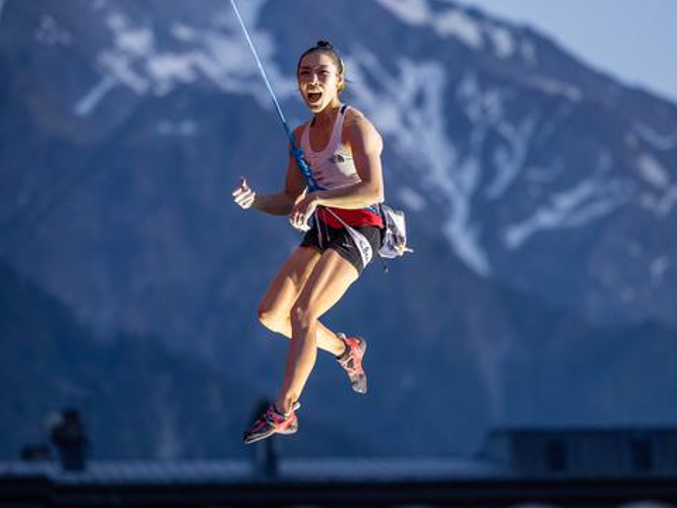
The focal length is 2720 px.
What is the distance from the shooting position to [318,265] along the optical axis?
23187 mm

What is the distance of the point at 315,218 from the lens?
23343 mm

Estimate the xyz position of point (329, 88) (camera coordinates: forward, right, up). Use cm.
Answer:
(2314, -8, 141)

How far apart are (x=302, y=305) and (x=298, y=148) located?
4.48 feet

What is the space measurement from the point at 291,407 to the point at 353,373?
1.01 m

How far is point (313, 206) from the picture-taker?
22.5 m

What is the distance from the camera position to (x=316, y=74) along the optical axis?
23.1m

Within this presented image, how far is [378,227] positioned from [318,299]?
97 cm

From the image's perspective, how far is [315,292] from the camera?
2305 cm

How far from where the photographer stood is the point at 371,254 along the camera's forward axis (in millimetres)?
23410

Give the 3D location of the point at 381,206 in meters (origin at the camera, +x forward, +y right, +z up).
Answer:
(23.54, 0.37, 0.41)

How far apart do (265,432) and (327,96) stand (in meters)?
2.91

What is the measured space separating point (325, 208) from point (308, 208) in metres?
0.72

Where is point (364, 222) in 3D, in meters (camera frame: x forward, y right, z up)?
(23.55, 0.23, 0.28)

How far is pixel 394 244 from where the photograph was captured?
2365 centimetres

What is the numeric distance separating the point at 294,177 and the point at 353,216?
0.82 m

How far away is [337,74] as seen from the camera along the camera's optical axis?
75.9ft

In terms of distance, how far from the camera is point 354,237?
23.3m
